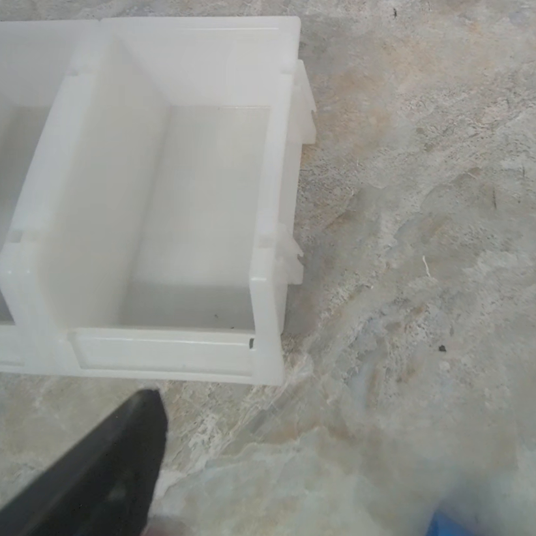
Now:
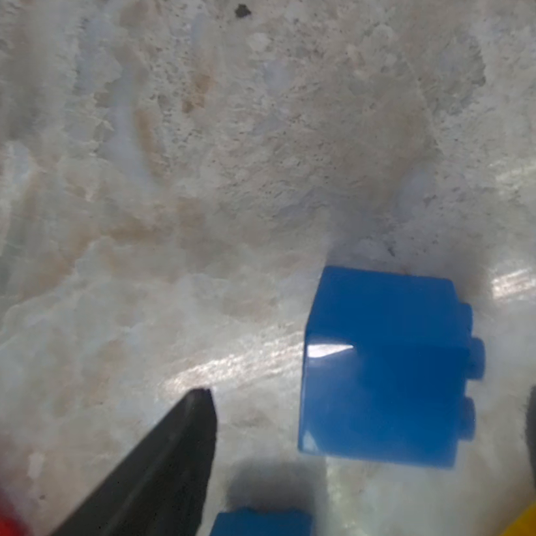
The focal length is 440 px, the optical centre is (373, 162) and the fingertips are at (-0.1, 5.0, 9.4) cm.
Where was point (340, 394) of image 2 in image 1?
out of view
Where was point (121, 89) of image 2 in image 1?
[372, 355]
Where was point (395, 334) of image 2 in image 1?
out of view
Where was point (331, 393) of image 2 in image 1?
out of view
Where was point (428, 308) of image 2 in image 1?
out of view
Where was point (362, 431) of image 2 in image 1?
out of view
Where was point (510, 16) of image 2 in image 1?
out of view
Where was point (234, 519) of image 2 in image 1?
out of view
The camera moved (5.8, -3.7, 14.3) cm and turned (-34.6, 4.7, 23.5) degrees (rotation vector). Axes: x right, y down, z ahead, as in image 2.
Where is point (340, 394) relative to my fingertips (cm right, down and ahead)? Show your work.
In image 1: out of view, so can't triangulate
Estimated depth ≈ 10.3 cm
Right of the camera ≈ -0.8 cm
Down from the camera ≈ 5.1 cm
From the fingertips = (right, down, depth) − fingertips = (-0.8, 5.1, 10.3) − (-0.1, 5.0, 9.4) = (-0.7, 0.1, 0.9) cm
Would the fingertips close on that exact spot? maybe
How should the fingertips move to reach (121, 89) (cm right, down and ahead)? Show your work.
In image 1: (372, 355)
Lens distortion: small
With the camera's turn undone = (372, 355) rotated by (34.6, -4.7, -23.5) degrees = (356, 77)
Shift in x = 356 − 121 = 235 px
Pixels from centre = 356 − 373 = -17 px
Depth = (focal length × move right − pixels from centre × move ahead) ÷ shift = (440 × 5.8 − (-17) × 14.3) ÷ 235 = (2552 − (-243.1)) ÷ 235 = 2795.1 ÷ 235 = 11.9 cm
Right of the camera = (x − centre x) × depth ÷ focal length = (121 − 373) × 11.9 ÷ 440 = -6.8 cm
Down from the camera = (y − centre y) × depth ÷ focal length = (89 − 162) × 11.9 ÷ 440 = -2.0 cm
From the fingertips = (right, down, depth) − fingertips = (-6.8, -2.0, 11.9) − (-0.1, 5.0, 9.4) = (-6.7, -7.0, 2.5) cm
Would the fingertips close on that exact spot? no
